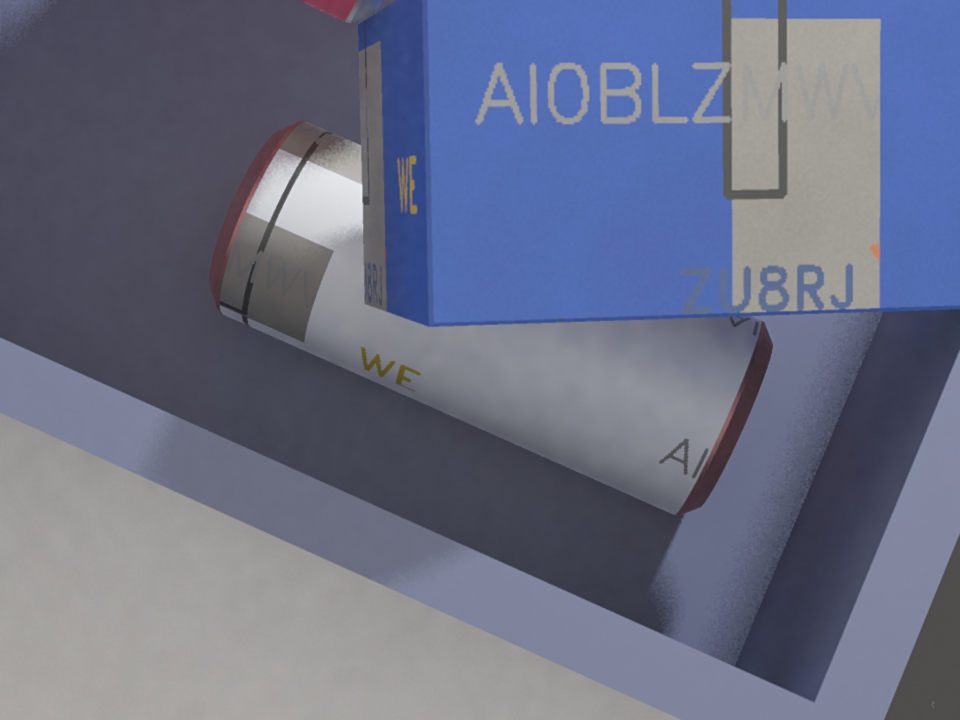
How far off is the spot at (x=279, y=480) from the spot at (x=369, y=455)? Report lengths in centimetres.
11.8 cm

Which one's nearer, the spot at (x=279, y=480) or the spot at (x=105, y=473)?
the spot at (x=279, y=480)

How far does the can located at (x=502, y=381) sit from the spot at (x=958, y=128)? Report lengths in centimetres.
12.6 cm

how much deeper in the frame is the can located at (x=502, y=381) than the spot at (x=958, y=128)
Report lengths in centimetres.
7.4 cm

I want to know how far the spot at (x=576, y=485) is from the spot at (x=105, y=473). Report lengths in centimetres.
12.5 cm

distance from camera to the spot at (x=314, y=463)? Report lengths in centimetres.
47.0 cm

